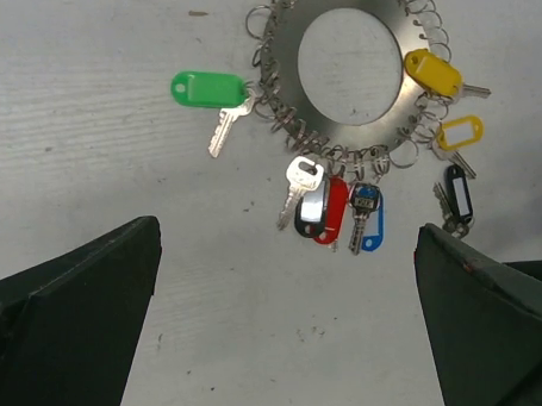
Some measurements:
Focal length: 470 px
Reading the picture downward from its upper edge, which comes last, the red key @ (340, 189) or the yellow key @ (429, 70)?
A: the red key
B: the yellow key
A: the red key
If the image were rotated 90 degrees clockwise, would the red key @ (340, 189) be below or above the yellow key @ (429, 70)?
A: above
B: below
A: above
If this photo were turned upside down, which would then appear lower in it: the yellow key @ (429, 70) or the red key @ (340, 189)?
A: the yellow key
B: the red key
A: the yellow key
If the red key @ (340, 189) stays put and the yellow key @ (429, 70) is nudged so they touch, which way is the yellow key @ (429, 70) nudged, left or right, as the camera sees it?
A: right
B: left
B: left
